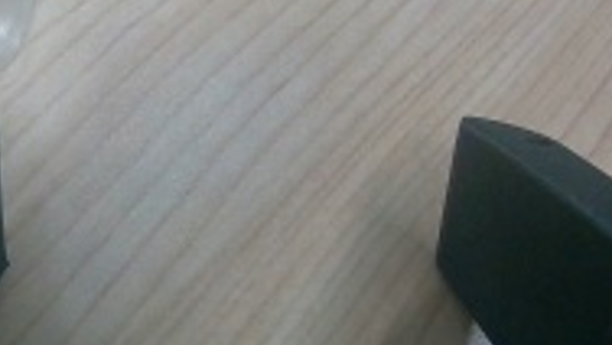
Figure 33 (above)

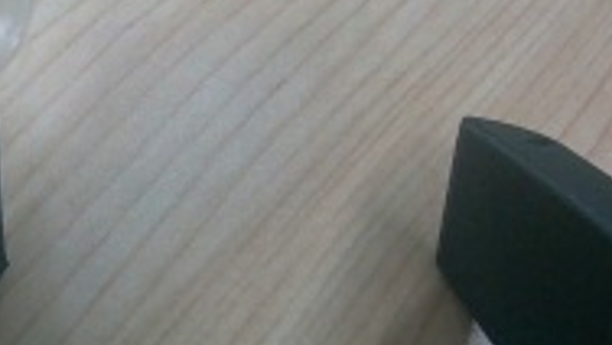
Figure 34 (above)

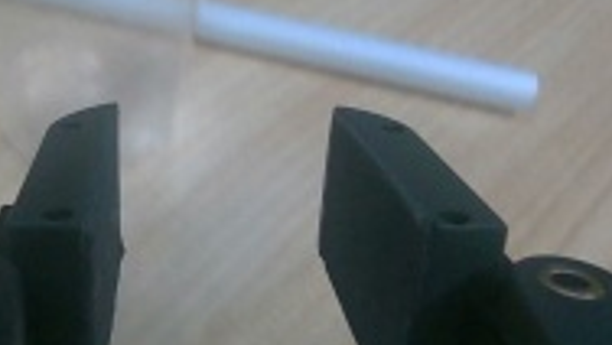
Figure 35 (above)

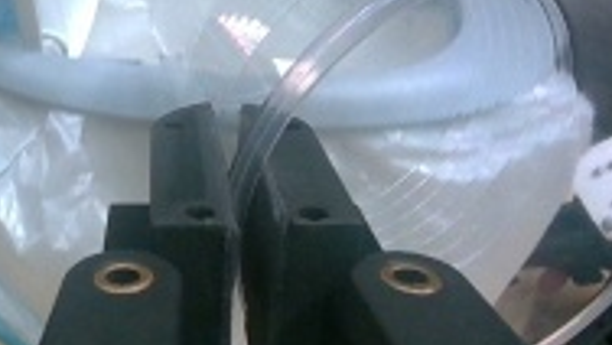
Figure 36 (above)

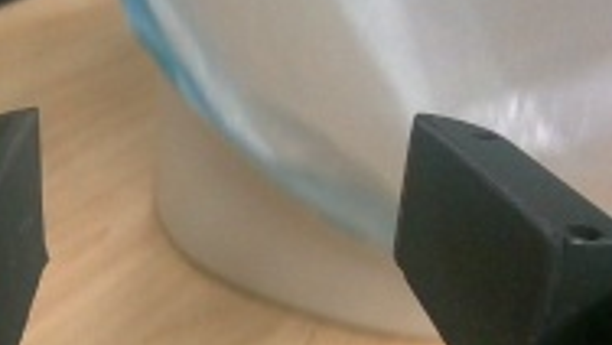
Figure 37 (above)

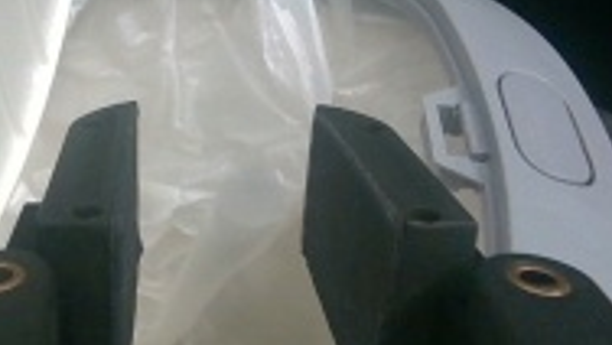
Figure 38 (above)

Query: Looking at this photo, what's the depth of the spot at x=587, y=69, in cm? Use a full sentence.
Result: The distance from the camera to the spot at x=587, y=69 is 140.6 cm.
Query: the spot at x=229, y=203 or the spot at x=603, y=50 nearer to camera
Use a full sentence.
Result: Comparing the spot at x=229, y=203 with the spot at x=603, y=50, the nearer to the camera is the spot at x=229, y=203.
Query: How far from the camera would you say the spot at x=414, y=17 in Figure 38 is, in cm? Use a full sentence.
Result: The camera depth at the spot at x=414, y=17 in Figure 38 is 24.5 cm.
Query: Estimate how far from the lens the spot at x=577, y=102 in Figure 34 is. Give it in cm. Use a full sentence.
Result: The spot at x=577, y=102 in Figure 34 appears at a camera distance of 13.1 cm.
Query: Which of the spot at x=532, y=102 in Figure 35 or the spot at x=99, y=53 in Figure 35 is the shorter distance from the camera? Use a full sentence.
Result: Measured from the camera, the closer of the spot at x=532, y=102 in Figure 35 and the spot at x=99, y=53 in Figure 35 is the spot at x=99, y=53 in Figure 35.
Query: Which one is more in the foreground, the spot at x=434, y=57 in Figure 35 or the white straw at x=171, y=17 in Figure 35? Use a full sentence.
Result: In the depth comparison of the spot at x=434, y=57 in Figure 35 and the white straw at x=171, y=17 in Figure 35, the closer one is the white straw at x=171, y=17 in Figure 35.
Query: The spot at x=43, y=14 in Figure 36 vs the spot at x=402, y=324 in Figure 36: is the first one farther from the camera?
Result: yes
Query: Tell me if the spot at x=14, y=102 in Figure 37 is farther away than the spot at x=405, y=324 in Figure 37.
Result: yes
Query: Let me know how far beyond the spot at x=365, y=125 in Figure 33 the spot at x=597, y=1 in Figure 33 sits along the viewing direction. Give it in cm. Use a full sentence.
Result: The spot at x=597, y=1 in Figure 33 sits deeper in the scene than the spot at x=365, y=125 in Figure 33, by 2.1 cm.
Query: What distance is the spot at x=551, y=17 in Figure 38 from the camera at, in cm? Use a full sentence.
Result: From the lens, the spot at x=551, y=17 in Figure 38 is about 136.3 cm away.
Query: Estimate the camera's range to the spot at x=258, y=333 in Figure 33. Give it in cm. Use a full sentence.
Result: In camera coordinates, the spot at x=258, y=333 in Figure 33 has a depth of 10.2 cm.
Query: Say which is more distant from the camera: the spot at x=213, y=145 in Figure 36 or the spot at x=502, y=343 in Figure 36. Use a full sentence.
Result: Of the spot at x=213, y=145 in Figure 36 and the spot at x=502, y=343 in Figure 36, the more remote from the camera is the spot at x=213, y=145 in Figure 36.
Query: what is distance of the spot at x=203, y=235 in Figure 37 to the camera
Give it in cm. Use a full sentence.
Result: The image puts the spot at x=203, y=235 in Figure 37 at a depth of 31.2 cm.
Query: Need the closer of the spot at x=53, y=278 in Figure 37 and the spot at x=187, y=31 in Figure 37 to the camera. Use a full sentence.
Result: Of the spot at x=53, y=278 in Figure 37 and the spot at x=187, y=31 in Figure 37, nearest the camera position is the spot at x=187, y=31 in Figure 37.
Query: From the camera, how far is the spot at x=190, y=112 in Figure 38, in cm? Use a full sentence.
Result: Relative to the camera, the spot at x=190, y=112 in Figure 38 sits at a depth of 27.7 cm.
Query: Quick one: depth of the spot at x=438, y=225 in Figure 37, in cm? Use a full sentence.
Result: The estimated depth of the spot at x=438, y=225 in Figure 37 from the camera is 9.7 cm.
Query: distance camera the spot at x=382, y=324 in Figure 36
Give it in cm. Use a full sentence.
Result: Looking through the camera, the spot at x=382, y=324 in Figure 36 is about 7.0 cm away.
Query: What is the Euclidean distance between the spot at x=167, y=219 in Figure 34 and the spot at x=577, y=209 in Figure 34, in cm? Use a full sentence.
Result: distance from the spot at x=167, y=219 in Figure 34 to the spot at x=577, y=209 in Figure 34 is roughly 5.7 cm
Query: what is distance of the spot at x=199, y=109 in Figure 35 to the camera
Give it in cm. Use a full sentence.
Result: The camera sees the spot at x=199, y=109 in Figure 35 at a depth of 19.7 cm.
